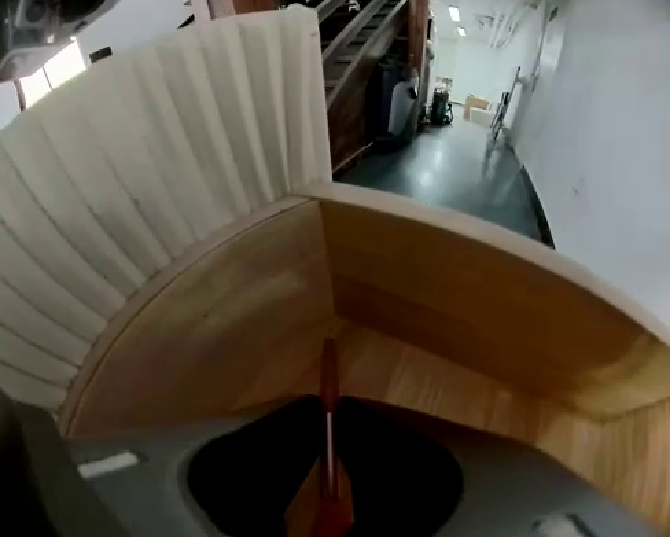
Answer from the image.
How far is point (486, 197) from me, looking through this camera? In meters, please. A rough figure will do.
1.4m
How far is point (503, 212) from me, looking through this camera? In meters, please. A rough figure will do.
1.2m
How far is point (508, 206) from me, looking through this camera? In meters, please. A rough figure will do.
1.3m
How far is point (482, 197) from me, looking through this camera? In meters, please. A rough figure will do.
1.4m
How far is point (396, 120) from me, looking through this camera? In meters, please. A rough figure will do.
1.7m
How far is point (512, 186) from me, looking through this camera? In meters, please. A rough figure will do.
1.5m
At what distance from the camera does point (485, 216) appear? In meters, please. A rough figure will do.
1.2m
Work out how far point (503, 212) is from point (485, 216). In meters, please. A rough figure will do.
0.2m
